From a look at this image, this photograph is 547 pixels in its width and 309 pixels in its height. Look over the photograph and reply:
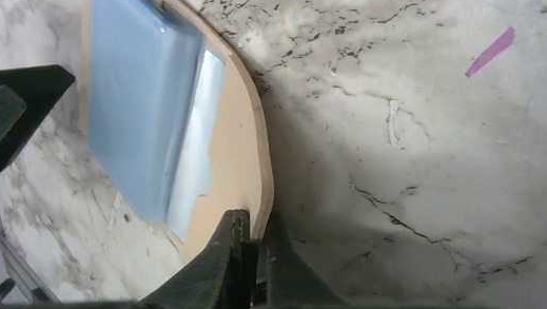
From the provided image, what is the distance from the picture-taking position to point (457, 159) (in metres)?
0.098

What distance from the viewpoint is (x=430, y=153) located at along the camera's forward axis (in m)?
0.103

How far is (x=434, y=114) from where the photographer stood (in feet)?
0.329

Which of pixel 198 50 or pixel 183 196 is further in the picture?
pixel 183 196

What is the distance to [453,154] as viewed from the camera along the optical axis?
3.90 inches

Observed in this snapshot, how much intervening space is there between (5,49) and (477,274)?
1.293ft

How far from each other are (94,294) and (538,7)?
1.163 feet

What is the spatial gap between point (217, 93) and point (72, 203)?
22.9 centimetres

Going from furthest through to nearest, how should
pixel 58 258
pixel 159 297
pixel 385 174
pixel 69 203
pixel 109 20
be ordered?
pixel 58 258, pixel 69 203, pixel 109 20, pixel 385 174, pixel 159 297

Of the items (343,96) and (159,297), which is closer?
(159,297)

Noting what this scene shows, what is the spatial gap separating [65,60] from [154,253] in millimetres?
128

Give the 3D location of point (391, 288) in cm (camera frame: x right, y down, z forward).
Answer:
(3.1, 3.6, 12.1)

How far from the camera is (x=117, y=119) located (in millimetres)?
196

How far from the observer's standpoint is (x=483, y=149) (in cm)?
9.4

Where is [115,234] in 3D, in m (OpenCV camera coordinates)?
(-0.097, 0.049, 0.279)

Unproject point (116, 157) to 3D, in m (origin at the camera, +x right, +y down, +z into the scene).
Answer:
(-0.072, 0.002, 0.208)

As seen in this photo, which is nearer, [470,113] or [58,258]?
[470,113]

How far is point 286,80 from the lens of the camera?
13.3cm

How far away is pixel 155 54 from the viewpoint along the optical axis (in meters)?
0.158

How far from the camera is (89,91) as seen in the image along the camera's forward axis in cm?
21.3

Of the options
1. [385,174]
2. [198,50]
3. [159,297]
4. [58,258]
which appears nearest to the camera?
[159,297]

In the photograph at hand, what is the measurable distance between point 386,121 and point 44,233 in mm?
415
